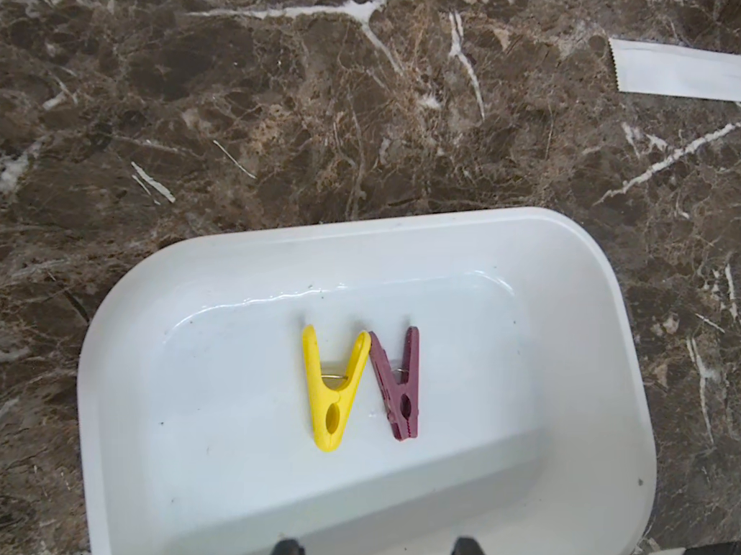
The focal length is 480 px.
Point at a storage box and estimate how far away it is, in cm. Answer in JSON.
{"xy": [108, 387], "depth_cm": 16.7}
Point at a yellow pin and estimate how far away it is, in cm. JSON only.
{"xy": [332, 387], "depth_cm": 24.3}
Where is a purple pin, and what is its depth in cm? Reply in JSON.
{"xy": [396, 387], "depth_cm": 25.1}
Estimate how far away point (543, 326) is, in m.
0.30
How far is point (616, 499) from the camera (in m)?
0.25
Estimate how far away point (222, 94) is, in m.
0.26
